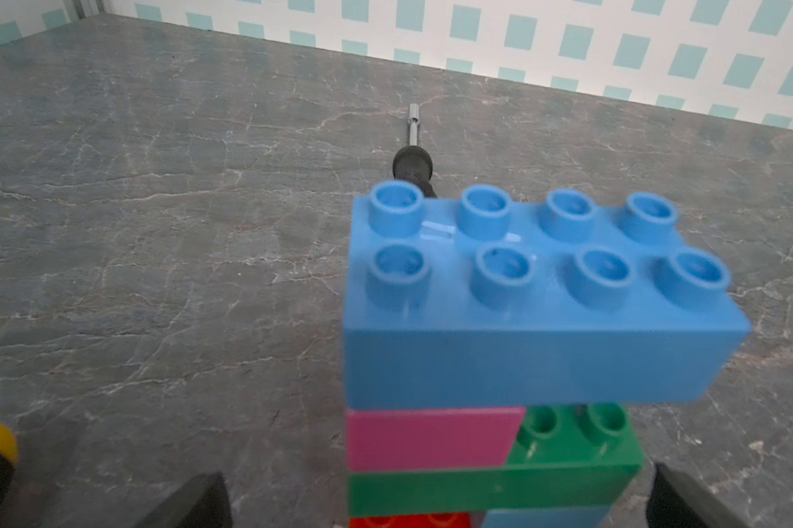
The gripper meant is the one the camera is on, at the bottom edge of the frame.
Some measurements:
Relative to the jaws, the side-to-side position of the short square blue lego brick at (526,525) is 23 millimeters right.
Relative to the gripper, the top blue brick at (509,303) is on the right.
